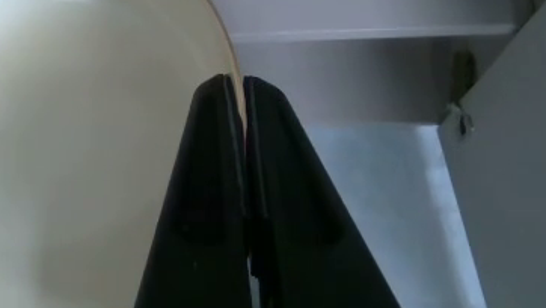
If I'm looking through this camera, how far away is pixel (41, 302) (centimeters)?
I'd estimate 14.3 cm.
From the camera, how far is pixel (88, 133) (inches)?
It's roughly 5.9 in from the lens.
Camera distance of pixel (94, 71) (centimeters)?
It's about 14.9 cm away.
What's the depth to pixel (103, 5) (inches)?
Roughly 5.8 in from the viewpoint.
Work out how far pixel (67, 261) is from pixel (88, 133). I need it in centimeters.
3.9 cm
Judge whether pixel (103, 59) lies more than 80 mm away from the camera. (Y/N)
Y
